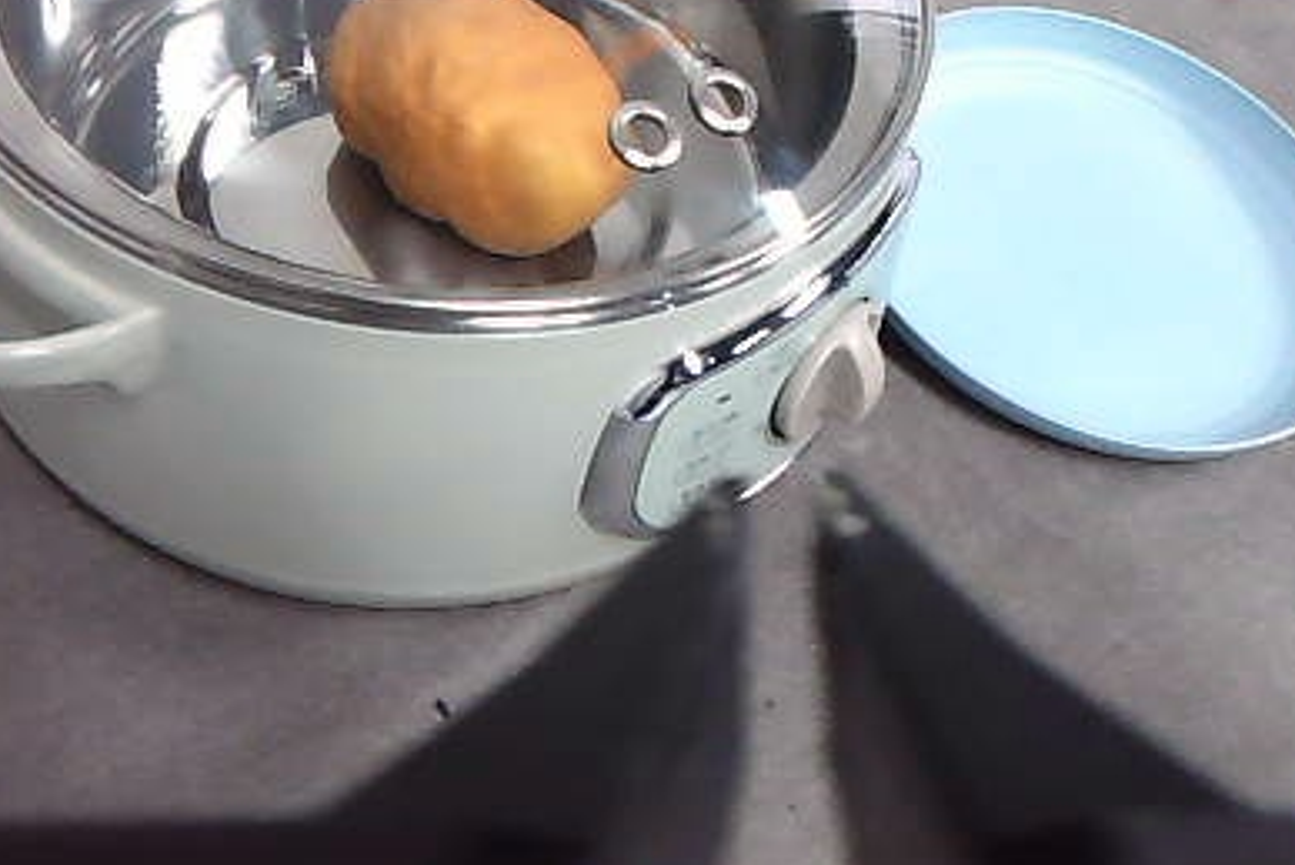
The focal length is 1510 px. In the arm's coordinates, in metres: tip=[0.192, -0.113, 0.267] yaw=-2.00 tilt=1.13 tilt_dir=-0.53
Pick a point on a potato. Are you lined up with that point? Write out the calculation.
Potato: at (482, 111)
Where the gripper would land if lowered straight down: below the picture
Offset right in the picture ≈ -0.045 m
Offset up in the picture ≈ 0.208 m
Picture right, in the arm's axes = (cos(yaw), sin(yaw)) = (cos(-2.00), sin(-2.00)) = (-0.416, -0.909)
Picture up, in the arm's axes = (-sin(yaw), cos(yaw)) = (0.909, -0.416)
Move = offset right × picture right + offset up × picture up = -0.045 × (-0.416, -0.909) + 0.208 × (0.909, -0.416) = (0.208, -0.046) m
New position = tip + move = (0.192, -0.113) + (0.208, -0.046) = (0.400, -0.159) m
Distance to move = √(0.208² + (-0.046)²) = 0.213 m
Lined up (within 0.02 m)? 0.213 ≥ 0.02, so no
